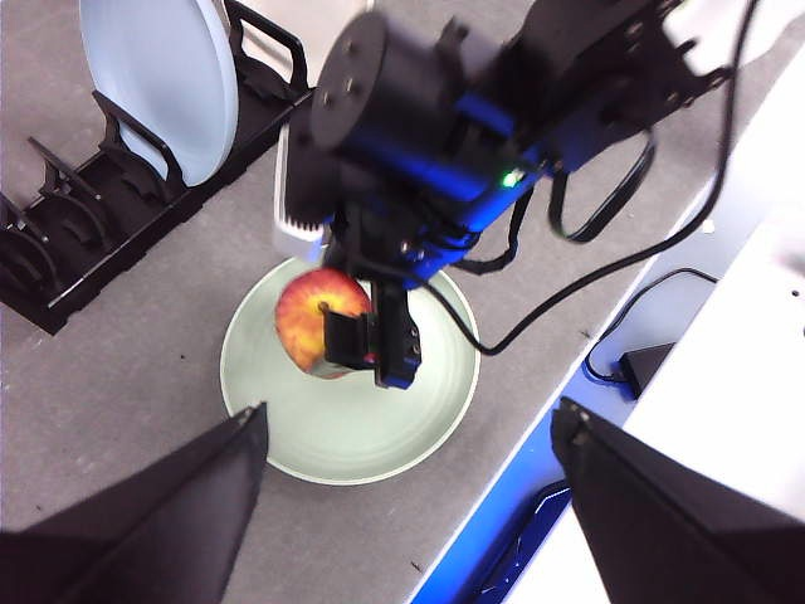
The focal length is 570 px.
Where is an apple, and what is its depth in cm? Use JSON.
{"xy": [320, 290], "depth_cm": 31.5}
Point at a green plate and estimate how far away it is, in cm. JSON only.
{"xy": [345, 430], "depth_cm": 43.6}
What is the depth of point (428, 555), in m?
0.40
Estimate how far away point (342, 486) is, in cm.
42.2
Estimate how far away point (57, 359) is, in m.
0.47
